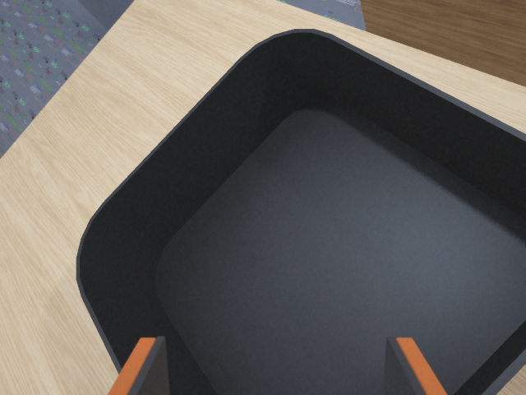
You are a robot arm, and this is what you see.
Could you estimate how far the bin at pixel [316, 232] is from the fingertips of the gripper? Measured at the fingertips, my distance to the bin is 172 millimetres.
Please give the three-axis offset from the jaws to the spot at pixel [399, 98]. My fingers reach the spot at pixel [399, 98] once I move 75 millimetres right, 80 millimetres up and 139 millimetres forward.
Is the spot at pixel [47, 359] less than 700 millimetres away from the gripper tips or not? yes
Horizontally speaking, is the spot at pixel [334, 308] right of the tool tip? yes
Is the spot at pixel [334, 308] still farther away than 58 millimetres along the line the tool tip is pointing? yes
